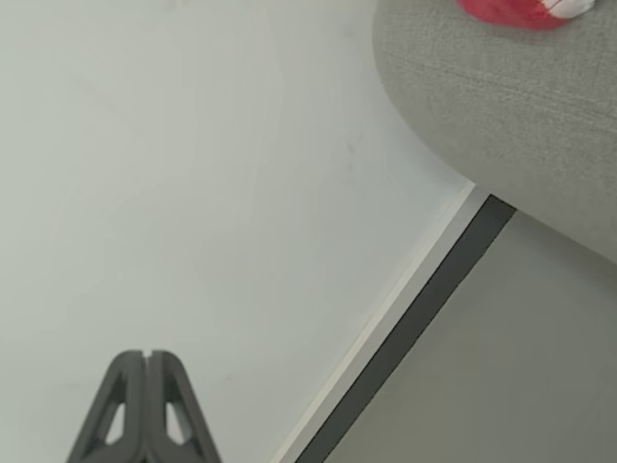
Which one's further back, pixel [537, 245] or pixel [2, 352]? Answer: pixel [537, 245]
How far apart, point to point, are pixel [139, 106] and pixel [518, 337] in inches? Number only. Answer: 17.7
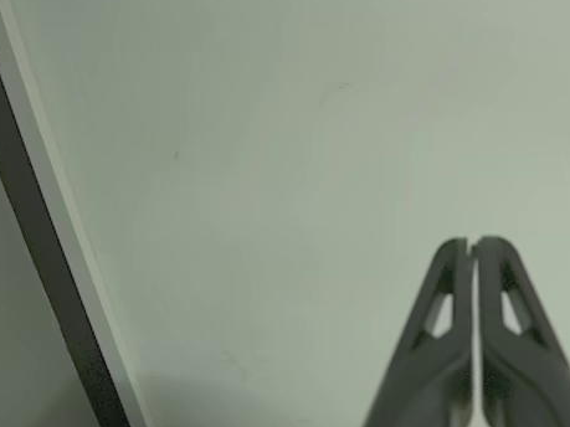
Which one's further back, pixel [435, 41] or pixel [349, 327]? Answer: pixel [349, 327]
How far apart, point to point, are pixel [217, 325] and pixel [54, 426] in inches? Number only. Answer: 9.3
